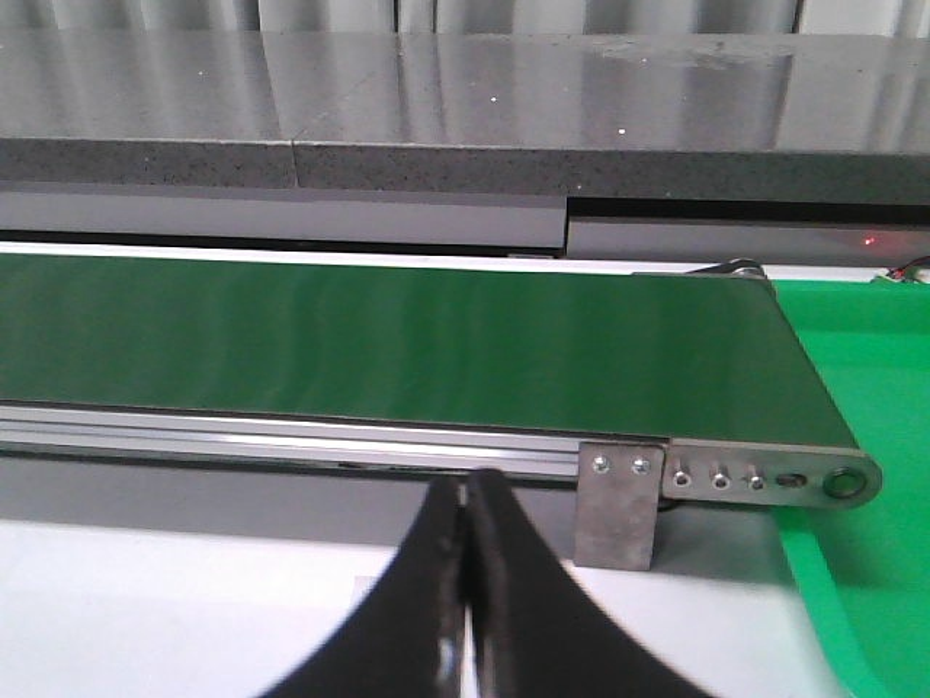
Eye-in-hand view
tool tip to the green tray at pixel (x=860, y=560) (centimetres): 27
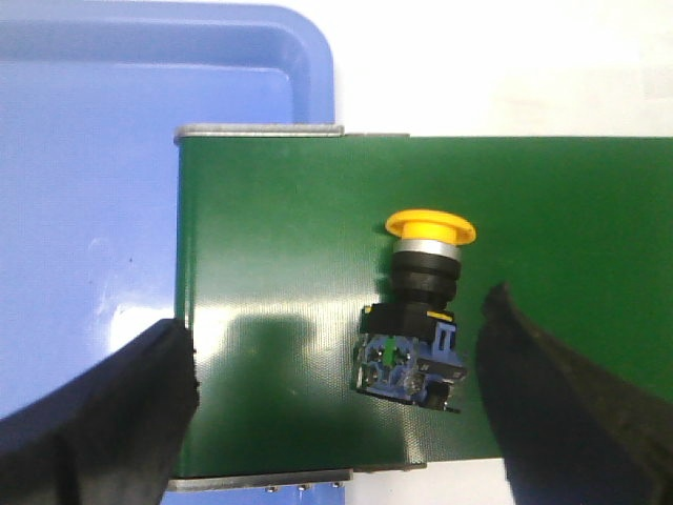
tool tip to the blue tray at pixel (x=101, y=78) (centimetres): 25
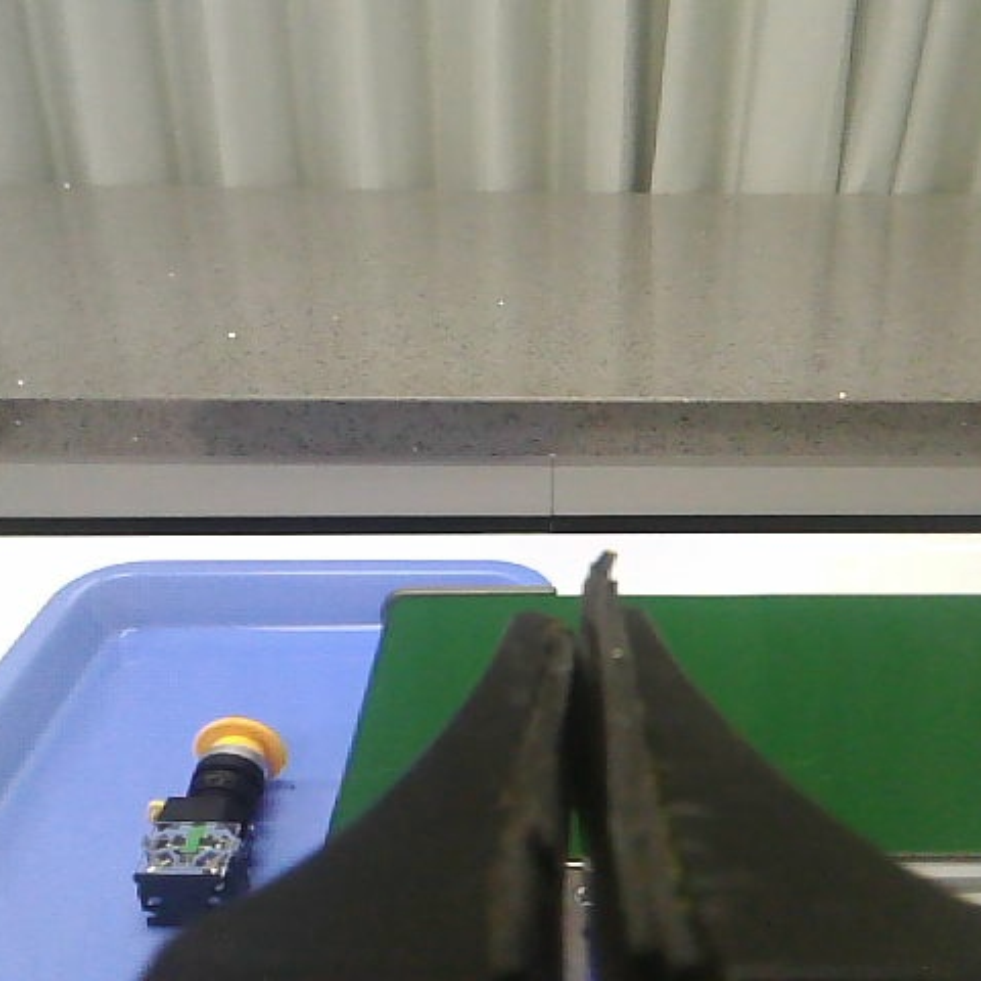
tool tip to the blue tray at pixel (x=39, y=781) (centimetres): 41
